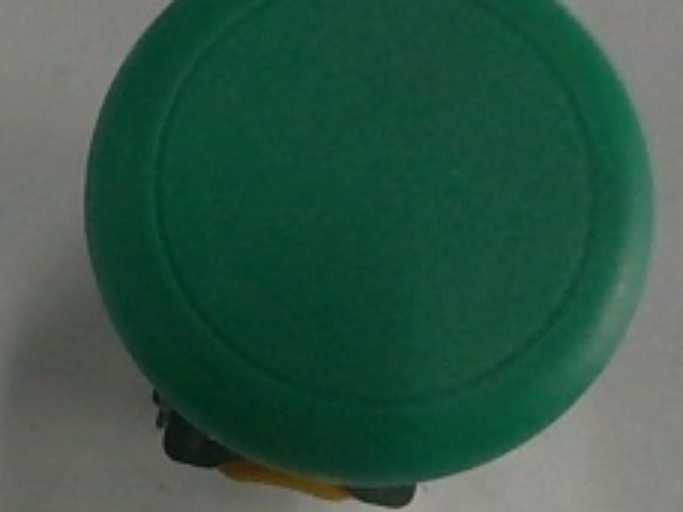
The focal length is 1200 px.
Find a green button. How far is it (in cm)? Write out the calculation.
Location: (372, 211)
Edges: (118, 331), (619, 81)
Apparent size = sqrt((619 - 118)**2 + (331 - 81)**2) = 560 px
True size ~ 4.1 cm
Depth = focal length * true size / apparent size = 1200 * 4.1 / 560 = 8.8 cm
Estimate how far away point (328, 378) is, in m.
0.083
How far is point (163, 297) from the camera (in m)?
0.085
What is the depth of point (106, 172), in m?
0.088
